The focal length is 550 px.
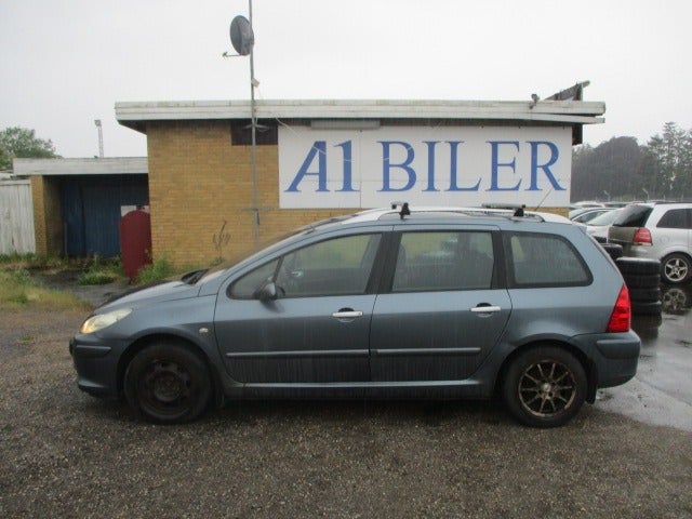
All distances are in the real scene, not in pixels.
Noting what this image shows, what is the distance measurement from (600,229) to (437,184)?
5399 mm

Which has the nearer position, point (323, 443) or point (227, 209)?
point (323, 443)

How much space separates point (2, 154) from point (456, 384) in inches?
2034

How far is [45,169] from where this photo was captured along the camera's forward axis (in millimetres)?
14281

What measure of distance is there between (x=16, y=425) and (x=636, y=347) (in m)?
4.64

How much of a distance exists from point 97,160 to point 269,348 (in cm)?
1221

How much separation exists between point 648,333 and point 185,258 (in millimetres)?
7541

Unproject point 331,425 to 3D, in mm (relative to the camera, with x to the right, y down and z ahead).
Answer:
(-108, 1233, 4121)

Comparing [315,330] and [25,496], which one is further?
[315,330]

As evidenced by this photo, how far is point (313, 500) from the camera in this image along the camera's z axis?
3.14 metres

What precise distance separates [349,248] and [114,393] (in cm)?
204

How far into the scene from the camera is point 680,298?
31.1 ft

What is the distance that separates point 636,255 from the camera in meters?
10.6

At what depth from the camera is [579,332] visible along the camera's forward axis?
4023 millimetres

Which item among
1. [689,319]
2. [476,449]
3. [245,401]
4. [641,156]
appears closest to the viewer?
[476,449]

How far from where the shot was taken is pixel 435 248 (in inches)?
164

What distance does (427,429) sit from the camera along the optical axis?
13.3 feet

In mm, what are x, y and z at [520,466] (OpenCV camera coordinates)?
(1111, 1317, 3527)

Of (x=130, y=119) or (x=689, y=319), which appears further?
(x=130, y=119)

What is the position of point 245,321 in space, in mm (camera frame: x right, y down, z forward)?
(-716, 445, 3969)

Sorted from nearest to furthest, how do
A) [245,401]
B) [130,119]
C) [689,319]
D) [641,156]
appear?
1. [245,401]
2. [689,319]
3. [130,119]
4. [641,156]

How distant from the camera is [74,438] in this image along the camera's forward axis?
3910 millimetres

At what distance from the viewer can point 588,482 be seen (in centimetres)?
334
